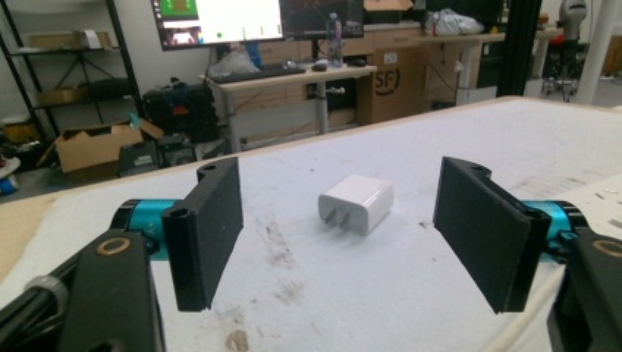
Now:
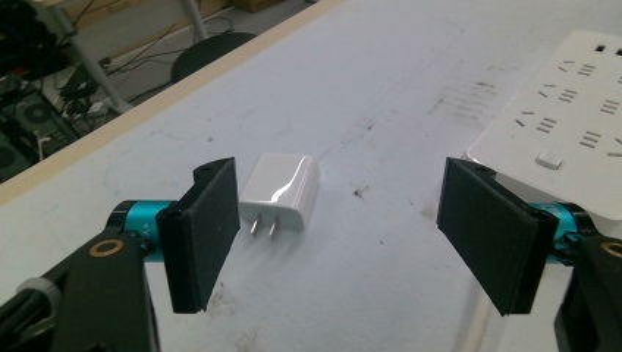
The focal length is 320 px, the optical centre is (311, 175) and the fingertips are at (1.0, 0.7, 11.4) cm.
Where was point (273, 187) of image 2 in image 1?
[352, 192]
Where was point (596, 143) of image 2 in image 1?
out of view
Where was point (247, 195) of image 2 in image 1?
[330, 192]
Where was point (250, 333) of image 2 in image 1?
[297, 283]
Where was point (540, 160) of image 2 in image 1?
[615, 221]
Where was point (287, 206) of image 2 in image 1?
[359, 204]
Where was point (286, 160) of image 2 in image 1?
[369, 182]
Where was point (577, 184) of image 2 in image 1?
out of view
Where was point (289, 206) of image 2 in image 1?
[361, 204]
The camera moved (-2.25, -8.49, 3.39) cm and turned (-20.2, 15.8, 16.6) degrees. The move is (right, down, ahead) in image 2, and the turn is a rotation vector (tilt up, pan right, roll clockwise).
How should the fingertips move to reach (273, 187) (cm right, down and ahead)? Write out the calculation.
Match in image 1: (352, 192)
Lens distortion: small
Without the rotation = (352, 192) rotated by (20.2, -15.8, -16.6) degrees = (249, 77)
Parallax in y = 77 - 187 = -110 px
Pixels from centre = 77 - 175 = -98 px
Depth = (focal length · move down - pixels from centre · move ahead) / parallax = (320 · (-8.49) - (-98) · 3.39) / (-110) = (-2716.8 - (-332.22)) / (-110) = -2384.58 / (-110) = 21.7 cm
Right of the camera = (x - centre x) · depth / focal length = (273 - 311) · 21.7 / 320 = -2.6 cm
Down from the camera = (y - centre y) · depth / focal length = (187 - 175) · 21.7 / 320 = 0.8 cm
From the fingertips = (right, down, depth) - fingertips = (-2.6, 0.8, 21.7) - (1.0, 0.7, 11.4) = (-3.6, 0.1, 10.3) cm
Between the fingers? no
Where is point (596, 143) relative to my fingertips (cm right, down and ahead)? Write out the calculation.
Match in image 1: out of view, so can't triangulate
Depth ≈ 20.0 cm
Right of the camera ≈ 18.0 cm
Down from the camera ≈ -2.1 cm
From the fingertips = (right, down, depth) - fingertips = (18.0, -2.1, 20.0) - (1.0, 0.7, 11.4) = (17.0, -2.8, 8.6) cm
Between the fingers? no
